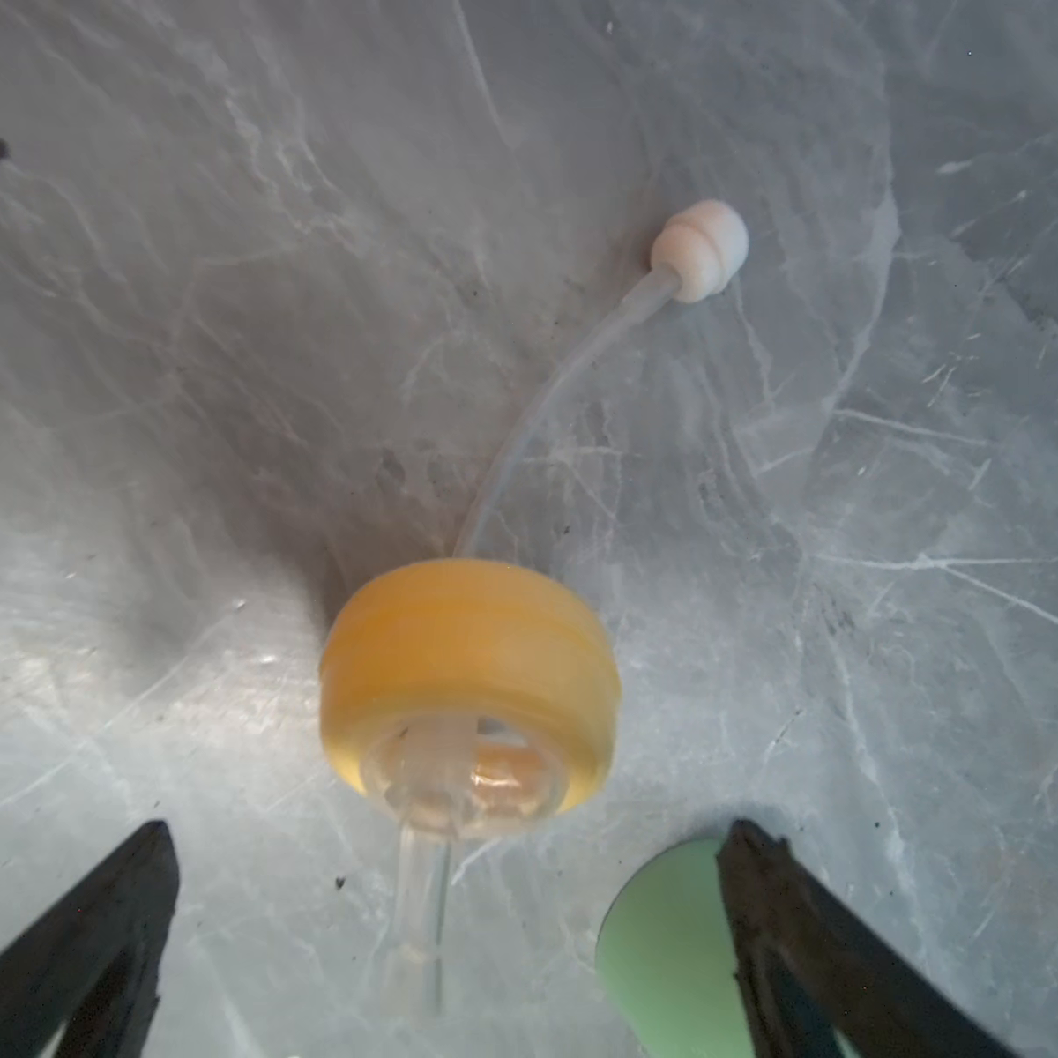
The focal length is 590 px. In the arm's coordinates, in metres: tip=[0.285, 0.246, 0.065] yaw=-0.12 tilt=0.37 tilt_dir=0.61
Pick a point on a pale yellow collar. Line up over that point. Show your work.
Pale yellow collar: pixel (466, 660)
Going straight down, the gripper lands at: (391, 691)
Offset right in the image ≈ 0.005 m
Offset up in the image ≈ 0.026 m
Image right, in the arm's axes = (cos(yaw), sin(yaw)) = (cos(-0.12), sin(-0.12)) = (0.993, -0.120)
Image up, in the arm's axes = (-sin(yaw), cos(yaw)) = (0.120, 0.993)
Move = offset right · image right + offset up · image up = 0.005 · (0.993, -0.120) + 0.026 · (0.120, 0.993) = (0.008, 0.025) m
Target = tip + move = (0.285, 0.246) + (0.008, 0.025) = (0.293, 0.271) m
Length of the move = √(0.008² + 0.025²) = 0.026 m
Lined up to begin with (within 0.02 m)? 0.026 ≥ 0.02, so no
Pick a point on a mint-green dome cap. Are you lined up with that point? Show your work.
Mint-green dome cap: pixel (664, 942)
Going straight down, the gripper lands at: (391, 691)
Offset right in the image ≈ 0.076 m
Offset up in the image ≈ -0.077 m
Image right, in the arm's axes = (cos(yaw), sin(yaw)) = (cos(-0.12), sin(-0.12)) = (0.993, -0.120)
Image up, in the arm's axes = (-sin(yaw), cos(yaw)) = (0.120, 0.993)
Move = offset right · image right + offset up · image up = 0.076 · (0.993, -0.120) + (-0.077) · (0.120, 0.993) = (0.066, -0.086) m
Target = tip + move = (0.285, 0.246) + (0.066, -0.086) = (0.351, 0.160) m
Length of the move = √(0.066² + (-0.086)²) = 0.108 m
Lined up (within 0.02 m)? 0.108 ≥ 0.02, so no
